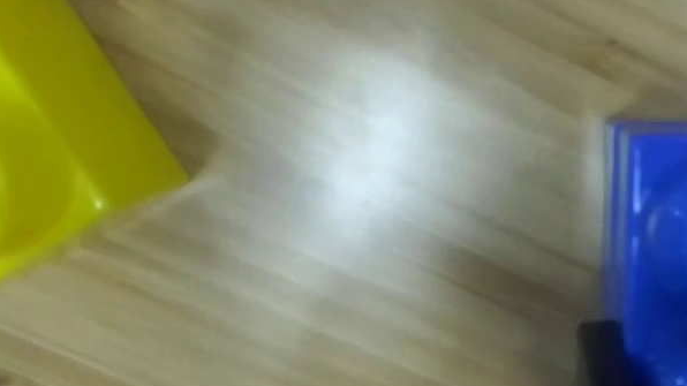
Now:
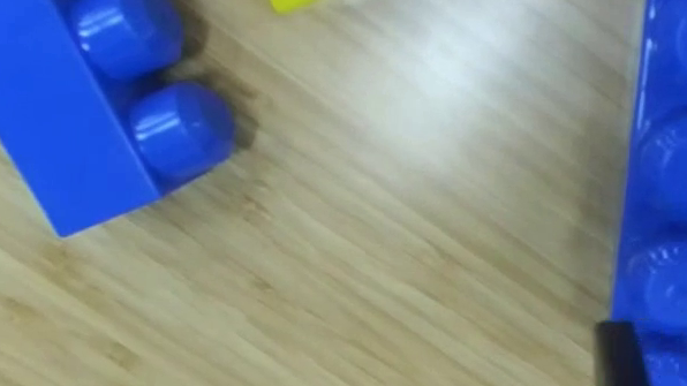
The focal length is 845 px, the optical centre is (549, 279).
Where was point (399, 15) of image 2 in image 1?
[185, 242]
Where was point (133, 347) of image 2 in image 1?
out of view
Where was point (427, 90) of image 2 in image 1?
[241, 332]
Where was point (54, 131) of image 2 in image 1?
out of view
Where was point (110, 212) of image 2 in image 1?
out of view
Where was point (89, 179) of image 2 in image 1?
out of view
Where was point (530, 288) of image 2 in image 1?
out of view
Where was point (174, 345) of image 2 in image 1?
out of view
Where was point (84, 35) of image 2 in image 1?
out of view
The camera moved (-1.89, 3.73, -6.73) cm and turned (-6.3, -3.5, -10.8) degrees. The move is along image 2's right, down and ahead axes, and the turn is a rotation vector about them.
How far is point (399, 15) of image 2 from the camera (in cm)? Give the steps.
Same point in image 1: (185, 242)
Lens distortion: small
Without the rotation = (185, 242) rotated by (6.3, 3.5, 10.8) degrees = (261, 88)
Shift in x = 261 - 399 = -138 px
Pixels from centre = 261 - 549 = -288 px
Depth = (focal length * move right - pixels from centre * move ahead) / shift = (845 * (-1.89) - (-288) * (-6.73)) / (-138) = (-1597.05 - 1938.24) / (-138) = -3535.29 / (-138) = 25.6 cm
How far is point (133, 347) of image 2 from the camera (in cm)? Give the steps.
Same point in image 1: out of view, so can't triangulate
Depth ~ 30.2 cm
